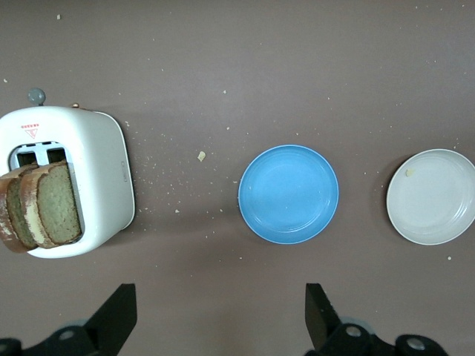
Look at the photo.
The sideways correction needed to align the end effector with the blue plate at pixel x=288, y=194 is 11 centimetres right.
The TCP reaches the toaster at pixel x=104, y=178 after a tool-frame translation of 20 centimetres left, 4 centimetres up and 28 centimetres forward.
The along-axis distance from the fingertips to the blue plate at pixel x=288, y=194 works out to 42 centimetres.
